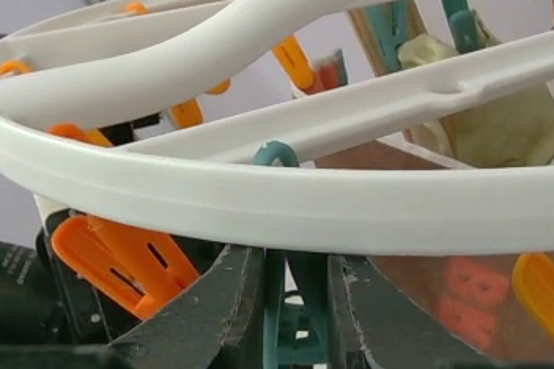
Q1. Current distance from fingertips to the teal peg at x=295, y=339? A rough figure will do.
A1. ~3 cm

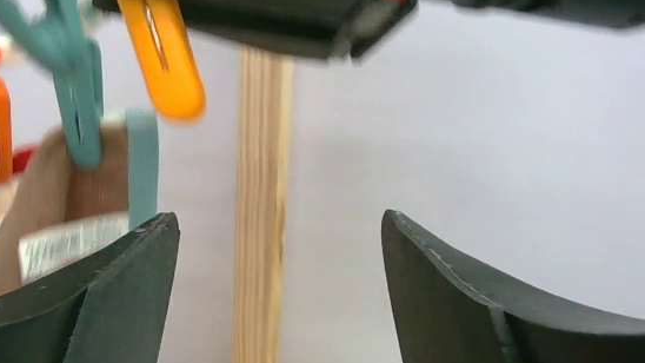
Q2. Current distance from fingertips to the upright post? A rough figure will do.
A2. ~26 cm

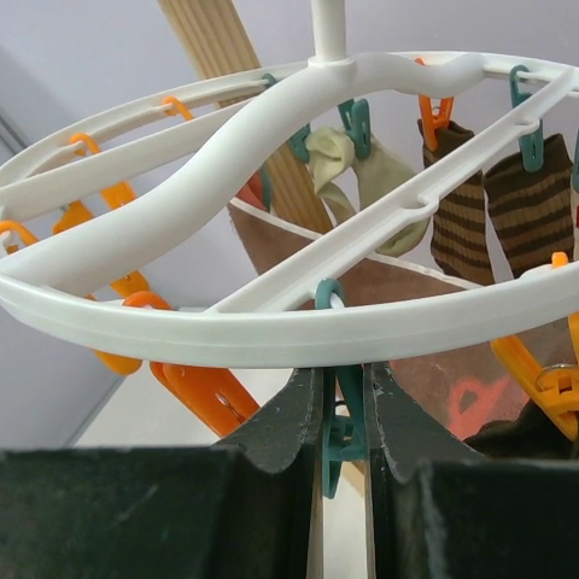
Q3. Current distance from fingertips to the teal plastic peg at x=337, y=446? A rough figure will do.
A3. ~3 cm

